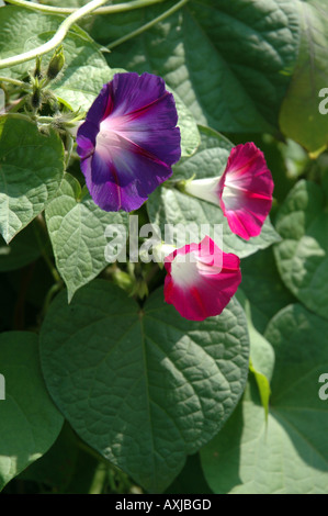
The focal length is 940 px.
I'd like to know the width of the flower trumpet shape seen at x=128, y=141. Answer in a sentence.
It's about 5.6 centimetres across.

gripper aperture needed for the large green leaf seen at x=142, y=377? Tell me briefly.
Around 9.5 centimetres across.

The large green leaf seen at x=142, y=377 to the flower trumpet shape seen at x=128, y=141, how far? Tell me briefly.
About 12.1 centimetres, straight-line.

